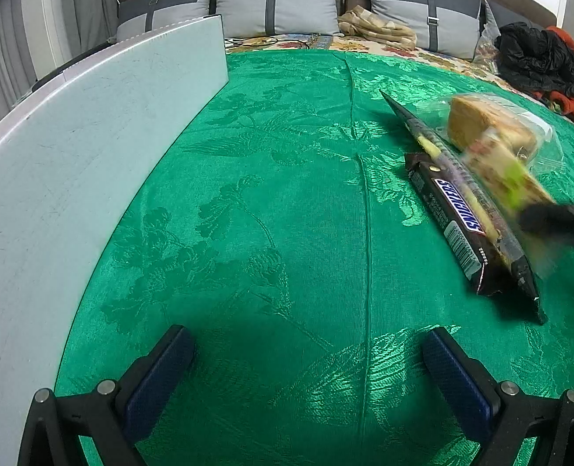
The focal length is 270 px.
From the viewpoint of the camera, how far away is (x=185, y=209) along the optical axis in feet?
0.539

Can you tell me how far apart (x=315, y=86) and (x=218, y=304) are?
0.895 ft

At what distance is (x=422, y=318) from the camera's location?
0.110m

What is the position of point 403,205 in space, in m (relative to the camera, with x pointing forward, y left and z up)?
(0.156, -0.071, 0.018)

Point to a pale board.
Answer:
[74, 160]

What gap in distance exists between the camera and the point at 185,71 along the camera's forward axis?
213mm

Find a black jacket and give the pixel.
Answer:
(541, 59)

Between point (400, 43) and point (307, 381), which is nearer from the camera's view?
point (307, 381)

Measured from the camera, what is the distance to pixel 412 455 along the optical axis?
0.071m

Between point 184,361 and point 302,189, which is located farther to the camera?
point 302,189

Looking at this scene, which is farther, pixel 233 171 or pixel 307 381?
pixel 233 171

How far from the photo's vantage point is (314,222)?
0.150 m

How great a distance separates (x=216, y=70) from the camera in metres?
0.277

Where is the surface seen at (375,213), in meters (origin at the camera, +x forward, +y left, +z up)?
(0.152, -0.051, 0.012)

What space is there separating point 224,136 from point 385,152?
13.4 cm

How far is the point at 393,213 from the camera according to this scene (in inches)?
5.99

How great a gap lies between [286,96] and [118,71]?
0.184 metres

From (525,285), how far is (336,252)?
0.105 metres

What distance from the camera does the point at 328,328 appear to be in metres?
0.111
